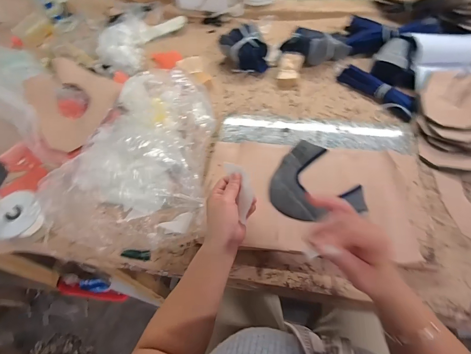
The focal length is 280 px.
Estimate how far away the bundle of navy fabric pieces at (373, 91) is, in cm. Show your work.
Opposite edges: (342, 69), (415, 113)
True size ~ 19.3 cm
Size in the image = sqrt((415 - 342)**2 + (113 - 69)**2) = 85 px
Depth = focal length * true size / size in the image = 280 * 19.3 / 85 = 63.6 cm
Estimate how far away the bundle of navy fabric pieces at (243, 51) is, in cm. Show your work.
Opposite edges: (219, 47), (268, 47)
True size ~ 12.3 cm
Size in the image = 268 - 219 = 49 px
Depth = focal length * true size / size in the image = 280 * 12.3 / 49 = 70.3 cm
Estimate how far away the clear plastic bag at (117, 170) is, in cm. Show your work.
Opposite edges: (143, 71), (143, 250)
True size ~ 34.6 cm
Size in the image = 250 - 71 = 179 px
Depth = focal length * true size / size in the image = 280 * 34.6 / 179 = 54.1 cm
